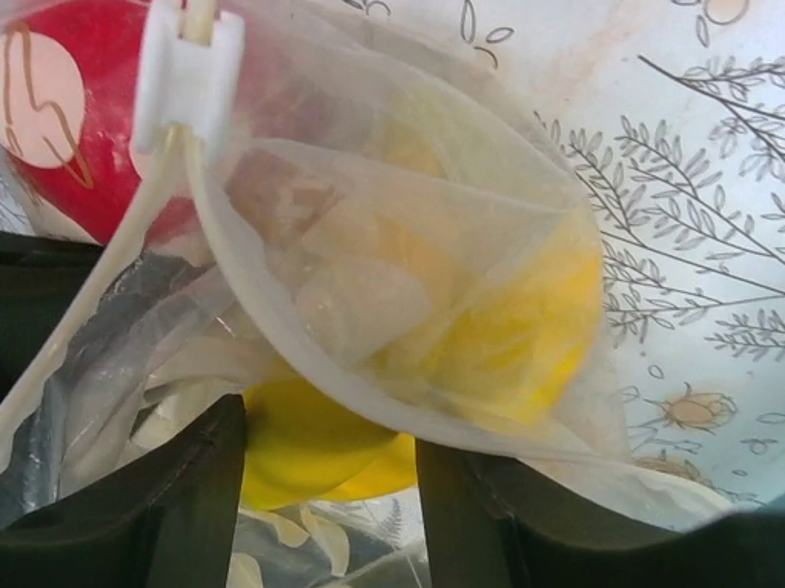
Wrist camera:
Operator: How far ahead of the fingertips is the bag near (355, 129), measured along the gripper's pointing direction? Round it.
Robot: Something like 3 in.
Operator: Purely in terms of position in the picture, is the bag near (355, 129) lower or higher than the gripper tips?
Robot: The bag near (355, 129) is higher in the picture.
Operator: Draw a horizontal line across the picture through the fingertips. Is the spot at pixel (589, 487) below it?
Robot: Yes.
